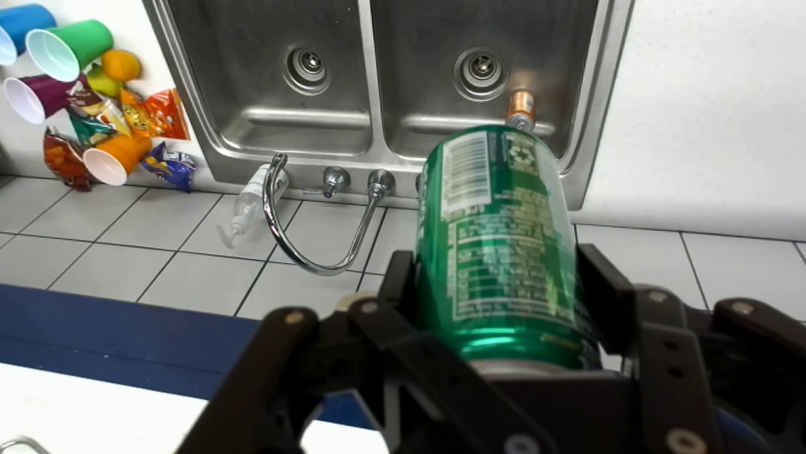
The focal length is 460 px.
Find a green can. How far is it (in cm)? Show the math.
Position in the image: (500, 246)
Opposite edges: (416, 256), (574, 244)
Span in the image = √((574 − 416)² + (256 − 244)²) = 158 px
Physical span ≈ 5.1 cm
Depth = focal length × physical span ÷ span in the image = 460 × 5.1 ÷ 158 = 14.8 cm
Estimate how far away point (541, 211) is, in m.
0.15
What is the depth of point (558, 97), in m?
0.90
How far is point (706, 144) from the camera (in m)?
0.79
